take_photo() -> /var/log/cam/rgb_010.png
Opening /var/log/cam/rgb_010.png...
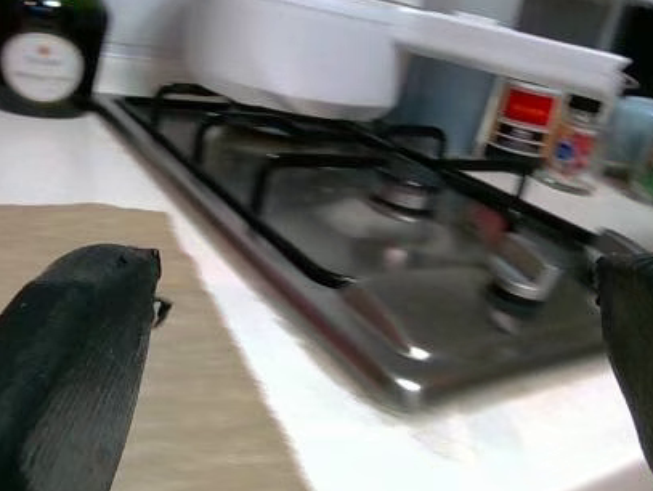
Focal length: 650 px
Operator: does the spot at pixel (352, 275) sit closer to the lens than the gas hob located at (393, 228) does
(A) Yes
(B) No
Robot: A
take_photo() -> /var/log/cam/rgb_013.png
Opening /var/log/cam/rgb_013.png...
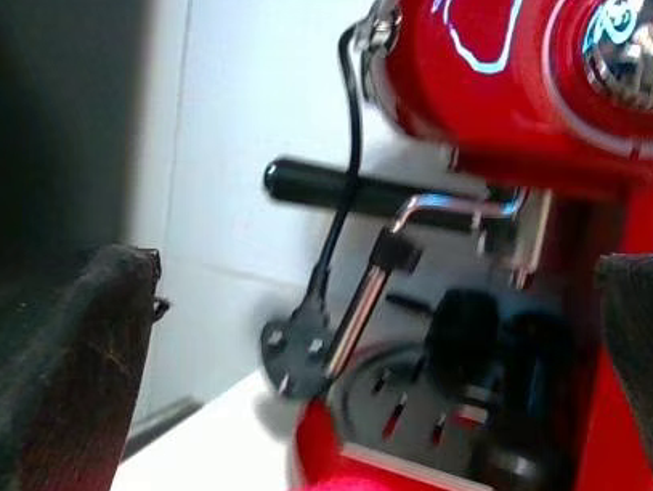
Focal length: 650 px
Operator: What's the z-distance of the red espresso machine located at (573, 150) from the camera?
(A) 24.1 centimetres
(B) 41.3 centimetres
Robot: A
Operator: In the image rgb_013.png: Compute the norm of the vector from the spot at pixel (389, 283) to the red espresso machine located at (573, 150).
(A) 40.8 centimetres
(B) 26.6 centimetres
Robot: B
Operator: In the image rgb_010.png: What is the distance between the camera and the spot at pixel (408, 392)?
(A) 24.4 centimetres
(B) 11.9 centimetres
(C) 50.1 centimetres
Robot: A
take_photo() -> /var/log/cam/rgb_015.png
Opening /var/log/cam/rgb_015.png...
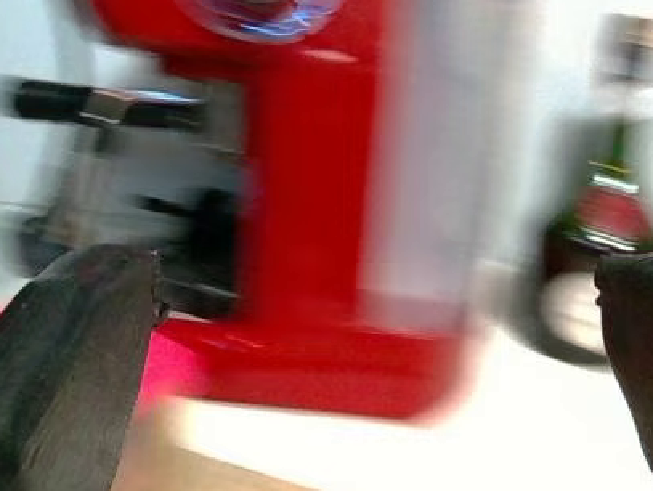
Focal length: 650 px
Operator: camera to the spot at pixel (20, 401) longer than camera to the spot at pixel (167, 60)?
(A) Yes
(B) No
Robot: B
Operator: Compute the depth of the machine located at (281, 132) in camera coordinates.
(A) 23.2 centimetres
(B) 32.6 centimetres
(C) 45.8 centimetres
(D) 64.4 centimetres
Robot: B
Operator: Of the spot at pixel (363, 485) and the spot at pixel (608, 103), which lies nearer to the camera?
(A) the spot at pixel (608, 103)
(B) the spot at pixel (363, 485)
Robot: B
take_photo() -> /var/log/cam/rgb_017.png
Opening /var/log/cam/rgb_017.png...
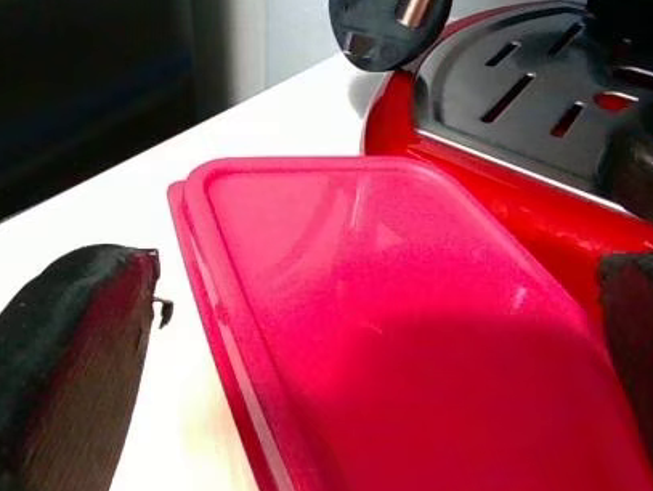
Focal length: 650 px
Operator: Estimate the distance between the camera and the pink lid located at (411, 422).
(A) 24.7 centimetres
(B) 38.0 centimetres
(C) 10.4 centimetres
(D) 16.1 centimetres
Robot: C
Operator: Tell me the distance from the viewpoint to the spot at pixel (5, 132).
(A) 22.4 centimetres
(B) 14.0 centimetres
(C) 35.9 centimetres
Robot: C
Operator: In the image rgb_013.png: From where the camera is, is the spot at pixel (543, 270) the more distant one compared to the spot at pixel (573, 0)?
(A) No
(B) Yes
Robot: B
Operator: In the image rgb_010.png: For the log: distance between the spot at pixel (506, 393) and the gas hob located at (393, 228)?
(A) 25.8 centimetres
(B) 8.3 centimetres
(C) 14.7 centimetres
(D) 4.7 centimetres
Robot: C
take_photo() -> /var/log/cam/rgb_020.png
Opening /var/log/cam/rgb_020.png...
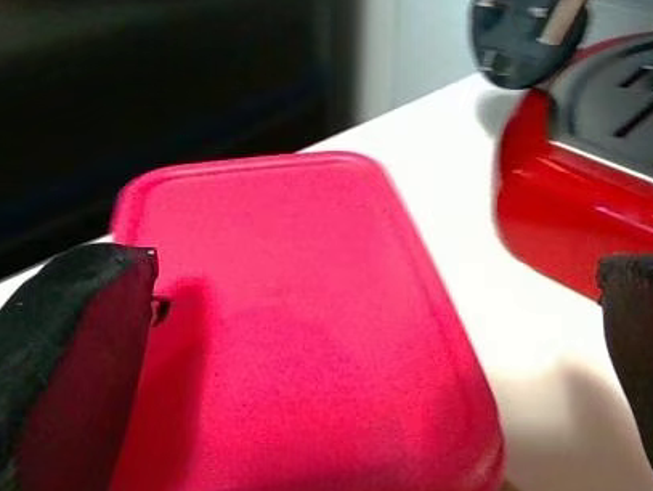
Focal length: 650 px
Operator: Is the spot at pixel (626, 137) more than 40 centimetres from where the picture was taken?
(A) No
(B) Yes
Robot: A
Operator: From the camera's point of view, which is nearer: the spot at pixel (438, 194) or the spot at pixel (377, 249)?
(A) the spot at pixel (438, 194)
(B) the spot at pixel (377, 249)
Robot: B
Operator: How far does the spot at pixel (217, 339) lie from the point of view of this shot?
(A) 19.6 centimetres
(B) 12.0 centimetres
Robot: B
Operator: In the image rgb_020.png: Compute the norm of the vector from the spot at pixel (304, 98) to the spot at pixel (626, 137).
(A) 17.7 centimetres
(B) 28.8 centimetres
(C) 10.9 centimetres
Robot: B
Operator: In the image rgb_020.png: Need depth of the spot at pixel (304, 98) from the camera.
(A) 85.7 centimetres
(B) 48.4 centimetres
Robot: B
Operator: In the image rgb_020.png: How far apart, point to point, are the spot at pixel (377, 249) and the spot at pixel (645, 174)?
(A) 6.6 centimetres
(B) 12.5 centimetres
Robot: B
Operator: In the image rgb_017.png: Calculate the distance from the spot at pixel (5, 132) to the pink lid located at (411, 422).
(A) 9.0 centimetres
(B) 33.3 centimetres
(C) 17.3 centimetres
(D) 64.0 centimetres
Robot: B
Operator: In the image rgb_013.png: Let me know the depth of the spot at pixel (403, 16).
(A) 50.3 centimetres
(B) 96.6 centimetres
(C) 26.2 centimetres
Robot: C
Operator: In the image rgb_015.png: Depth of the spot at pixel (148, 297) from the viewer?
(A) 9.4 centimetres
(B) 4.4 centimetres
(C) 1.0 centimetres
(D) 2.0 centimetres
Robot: A
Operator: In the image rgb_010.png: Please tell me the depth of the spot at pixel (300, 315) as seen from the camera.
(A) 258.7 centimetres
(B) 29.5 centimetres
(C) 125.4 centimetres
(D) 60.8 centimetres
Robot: B
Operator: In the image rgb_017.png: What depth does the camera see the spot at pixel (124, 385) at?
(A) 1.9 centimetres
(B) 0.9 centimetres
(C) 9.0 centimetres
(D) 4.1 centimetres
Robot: C
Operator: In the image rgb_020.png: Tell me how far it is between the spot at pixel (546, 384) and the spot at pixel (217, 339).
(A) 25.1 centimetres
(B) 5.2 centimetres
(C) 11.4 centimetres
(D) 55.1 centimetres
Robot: C
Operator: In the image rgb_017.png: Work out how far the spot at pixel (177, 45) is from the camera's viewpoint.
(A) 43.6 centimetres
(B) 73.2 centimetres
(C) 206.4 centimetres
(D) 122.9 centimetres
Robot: A
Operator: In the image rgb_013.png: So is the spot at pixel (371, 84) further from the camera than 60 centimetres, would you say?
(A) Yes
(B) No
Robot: B
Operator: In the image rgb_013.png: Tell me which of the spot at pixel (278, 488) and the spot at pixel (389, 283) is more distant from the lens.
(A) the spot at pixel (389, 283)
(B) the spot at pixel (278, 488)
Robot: A
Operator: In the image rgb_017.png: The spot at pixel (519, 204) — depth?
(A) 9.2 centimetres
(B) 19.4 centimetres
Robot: B
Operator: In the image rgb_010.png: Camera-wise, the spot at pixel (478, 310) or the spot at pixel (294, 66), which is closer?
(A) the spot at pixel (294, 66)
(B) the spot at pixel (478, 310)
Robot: B
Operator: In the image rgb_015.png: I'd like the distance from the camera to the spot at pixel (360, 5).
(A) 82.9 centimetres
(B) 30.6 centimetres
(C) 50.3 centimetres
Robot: B
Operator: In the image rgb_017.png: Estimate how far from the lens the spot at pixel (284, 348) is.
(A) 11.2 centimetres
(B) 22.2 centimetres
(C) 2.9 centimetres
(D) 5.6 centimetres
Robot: A
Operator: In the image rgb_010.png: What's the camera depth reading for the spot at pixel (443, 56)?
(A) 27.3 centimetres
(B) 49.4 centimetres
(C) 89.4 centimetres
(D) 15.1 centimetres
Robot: B
